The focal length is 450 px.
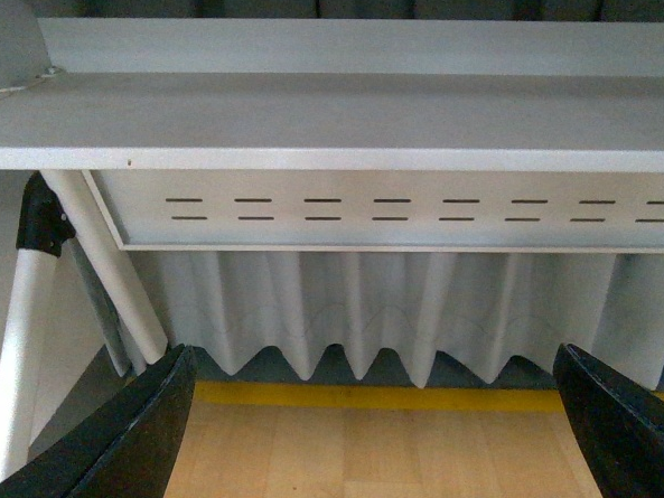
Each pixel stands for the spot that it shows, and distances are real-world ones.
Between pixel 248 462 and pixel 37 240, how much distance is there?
1.531 feet

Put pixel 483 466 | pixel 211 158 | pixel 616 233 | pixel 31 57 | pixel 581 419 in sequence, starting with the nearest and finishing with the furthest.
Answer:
1. pixel 581 419
2. pixel 211 158
3. pixel 31 57
4. pixel 616 233
5. pixel 483 466

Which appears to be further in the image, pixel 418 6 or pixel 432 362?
pixel 432 362

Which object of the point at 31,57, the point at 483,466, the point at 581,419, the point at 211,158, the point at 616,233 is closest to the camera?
the point at 581,419

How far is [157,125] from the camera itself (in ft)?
1.342

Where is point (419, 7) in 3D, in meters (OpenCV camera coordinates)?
(0.103, -0.285, 0.528)

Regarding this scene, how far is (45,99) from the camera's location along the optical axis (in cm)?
46.0

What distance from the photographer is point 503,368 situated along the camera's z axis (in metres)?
0.823

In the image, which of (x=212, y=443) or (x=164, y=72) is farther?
(x=212, y=443)

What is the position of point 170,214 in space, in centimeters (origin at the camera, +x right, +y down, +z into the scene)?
(-20.2, -4.3, 55.9)

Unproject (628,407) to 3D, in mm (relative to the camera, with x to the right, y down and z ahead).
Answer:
(51, 27, 76)

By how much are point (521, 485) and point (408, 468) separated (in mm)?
175

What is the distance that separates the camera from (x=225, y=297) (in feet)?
2.332

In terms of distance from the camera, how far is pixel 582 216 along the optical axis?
578 mm

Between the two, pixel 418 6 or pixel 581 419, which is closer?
pixel 581 419

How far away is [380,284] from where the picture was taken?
716mm

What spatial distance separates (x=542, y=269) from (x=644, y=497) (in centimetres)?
68.7

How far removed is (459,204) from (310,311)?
30.5 centimetres

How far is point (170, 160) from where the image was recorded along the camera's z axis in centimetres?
37.1

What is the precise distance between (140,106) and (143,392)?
434 mm

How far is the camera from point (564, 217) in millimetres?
585

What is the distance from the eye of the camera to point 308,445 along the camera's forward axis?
753mm

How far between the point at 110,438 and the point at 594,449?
8.7cm
